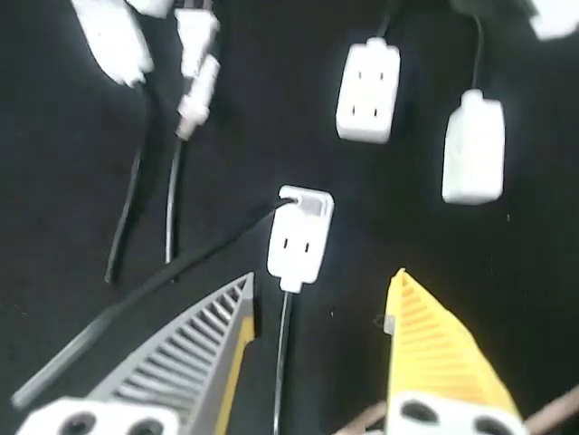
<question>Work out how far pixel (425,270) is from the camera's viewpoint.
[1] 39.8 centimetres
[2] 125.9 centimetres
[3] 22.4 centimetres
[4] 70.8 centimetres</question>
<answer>[3]</answer>
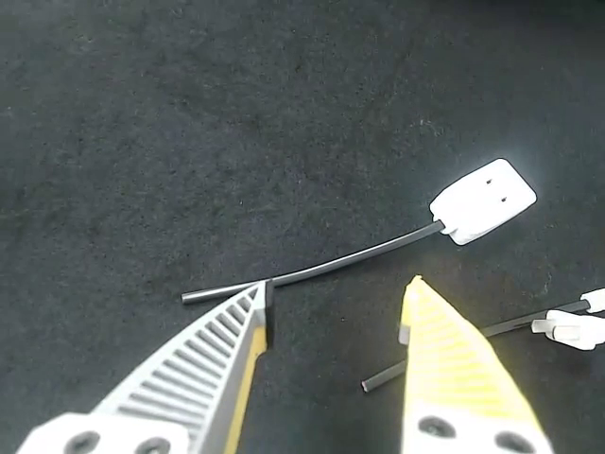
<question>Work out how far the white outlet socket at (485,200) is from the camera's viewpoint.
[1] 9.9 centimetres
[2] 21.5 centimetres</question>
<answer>[2]</answer>
